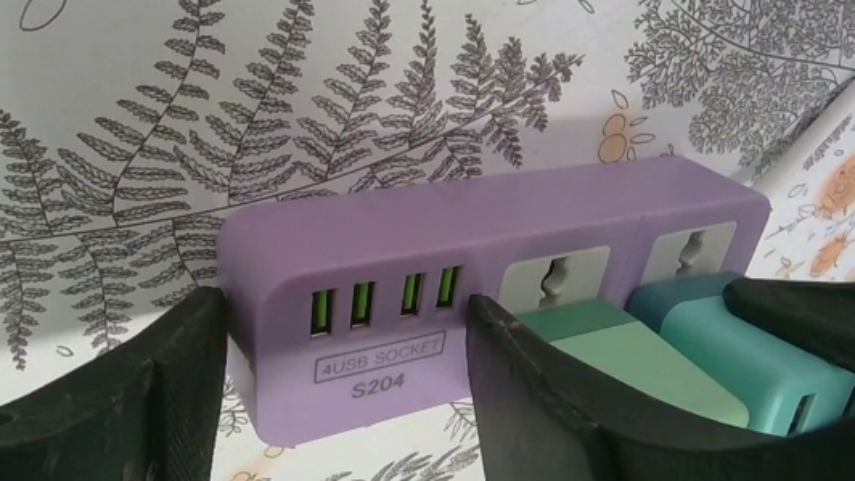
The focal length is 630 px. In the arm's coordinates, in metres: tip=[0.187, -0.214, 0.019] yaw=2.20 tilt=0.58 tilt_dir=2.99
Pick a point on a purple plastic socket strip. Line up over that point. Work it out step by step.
Purple plastic socket strip: at (362, 385)
Where the gripper would land: (344, 304)
Gap right in the picture ≈ 0.000 m
Gap up in the picture ≈ -0.016 m
Picture right, in the arm's axes = (cos(yaw), sin(yaw)) = (cos(2.20), sin(2.20)) = (-0.589, 0.808)
Picture up, in the arm's axes = (-sin(yaw), cos(yaw)) = (-0.808, -0.589)
Move = gap right × picture right + gap up × picture up = 0.000 × (-0.589, 0.808) + (-0.016) × (-0.808, -0.589) = (0.013, 0.009) m
Target = tip + move = (0.187, -0.214) + (0.013, 0.009) = (0.200, -0.205) m
Length of the move = √(0.013² + 0.009²) = 0.016 m
Lined up before the move (within 0.02 m)? 0.016 < 0.02, so yes
